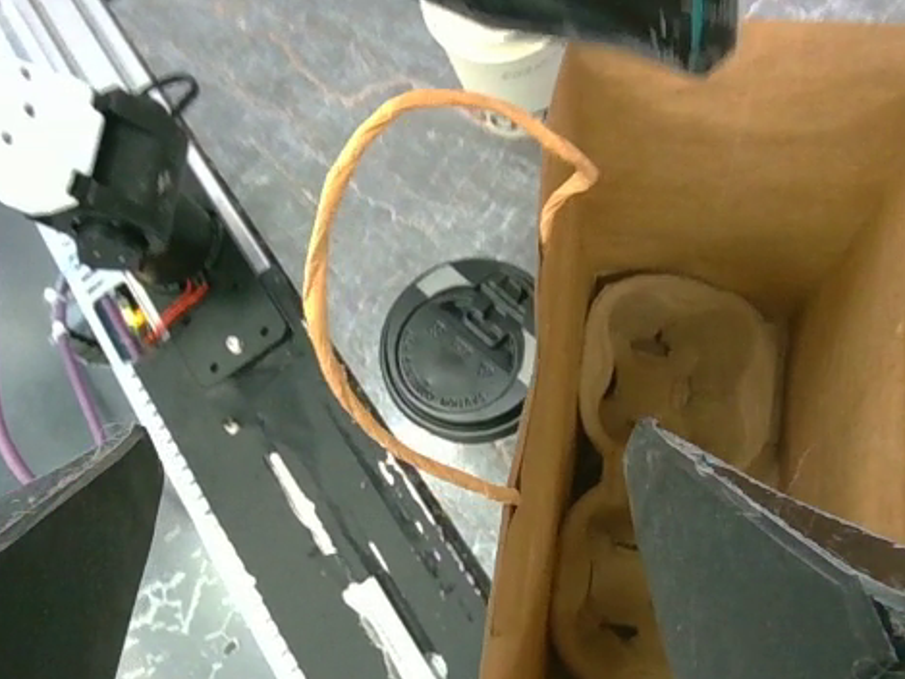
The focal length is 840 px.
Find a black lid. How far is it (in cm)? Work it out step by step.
Location: (456, 336)
Edges: (458, 261), (458, 440)
Apparent span = 440 - 261 = 179 px
Physical span ≈ 8.5 cm
Depth = focal length × physical span / apparent span = 840 × 8.5 / 179 = 39.9 cm
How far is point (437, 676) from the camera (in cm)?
46.8
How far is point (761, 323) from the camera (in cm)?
44.5
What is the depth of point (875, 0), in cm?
51.0
